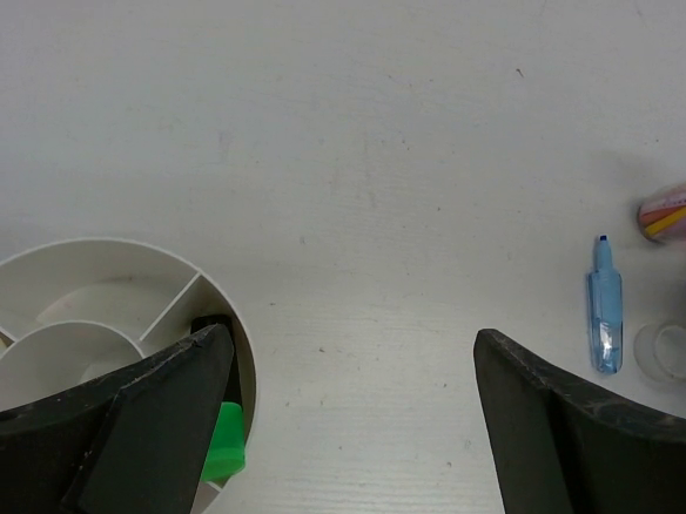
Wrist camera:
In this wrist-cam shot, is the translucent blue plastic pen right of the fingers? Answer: yep
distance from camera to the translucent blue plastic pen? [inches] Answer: It's about 14.8 inches away.
